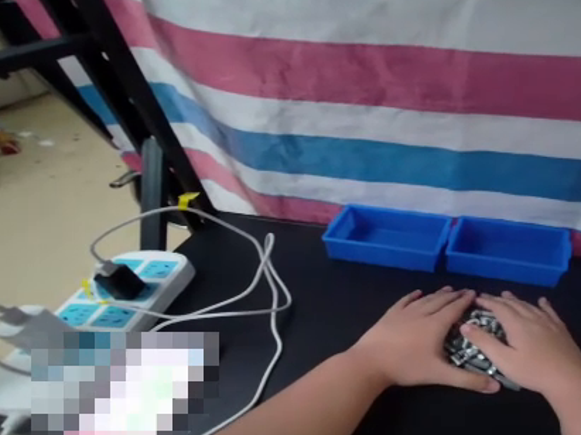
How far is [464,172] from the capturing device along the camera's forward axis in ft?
1.599

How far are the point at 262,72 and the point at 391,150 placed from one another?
6.21 inches

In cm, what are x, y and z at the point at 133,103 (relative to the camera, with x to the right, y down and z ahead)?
(-15.6, -16.0, 59.0)

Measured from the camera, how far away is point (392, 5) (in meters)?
0.377

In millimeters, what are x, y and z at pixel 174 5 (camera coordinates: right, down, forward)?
(-91, -247, 484)

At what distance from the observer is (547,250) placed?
0.469 meters

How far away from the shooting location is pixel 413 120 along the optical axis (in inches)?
17.95

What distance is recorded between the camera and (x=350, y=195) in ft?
1.948

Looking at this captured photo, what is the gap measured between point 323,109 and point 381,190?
145mm

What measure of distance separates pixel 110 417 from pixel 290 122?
0.400m

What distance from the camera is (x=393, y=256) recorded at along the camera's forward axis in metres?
0.539

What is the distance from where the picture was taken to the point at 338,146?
1.767 feet

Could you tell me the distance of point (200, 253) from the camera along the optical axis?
0.650m

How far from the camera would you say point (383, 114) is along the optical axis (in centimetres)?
46.6

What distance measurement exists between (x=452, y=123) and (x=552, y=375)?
13.25 inches

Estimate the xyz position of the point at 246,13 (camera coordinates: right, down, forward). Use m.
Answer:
(-0.029, -0.229, 0.443)

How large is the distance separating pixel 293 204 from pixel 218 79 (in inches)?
9.11
